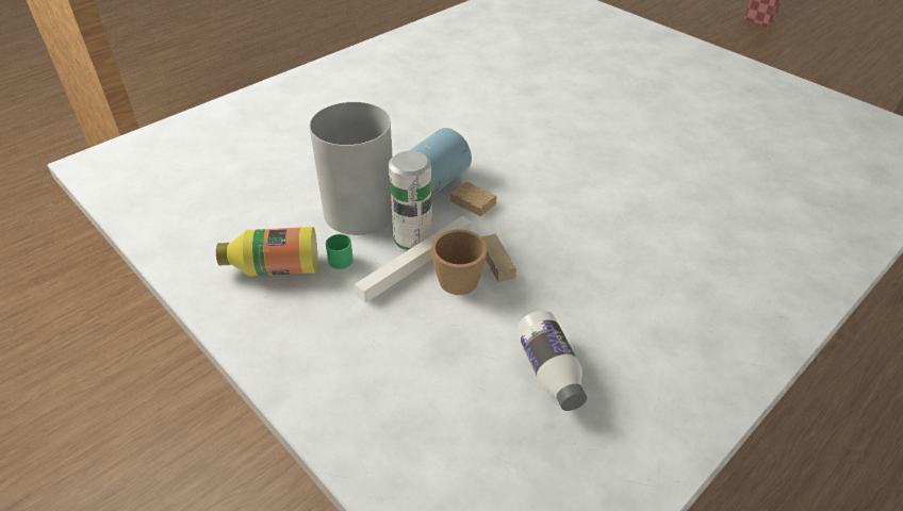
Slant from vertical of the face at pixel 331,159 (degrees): 0 deg
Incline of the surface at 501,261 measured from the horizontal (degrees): 1 deg
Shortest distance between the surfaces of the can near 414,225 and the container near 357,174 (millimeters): 22 mm
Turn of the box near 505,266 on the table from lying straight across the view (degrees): 71 deg
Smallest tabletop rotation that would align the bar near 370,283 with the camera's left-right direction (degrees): 44 deg
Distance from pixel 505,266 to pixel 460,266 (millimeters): 83 mm
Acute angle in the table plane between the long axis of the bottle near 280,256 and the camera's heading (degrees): 85 deg
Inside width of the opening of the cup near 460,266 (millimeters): 60 mm
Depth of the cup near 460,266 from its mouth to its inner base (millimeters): 56 mm
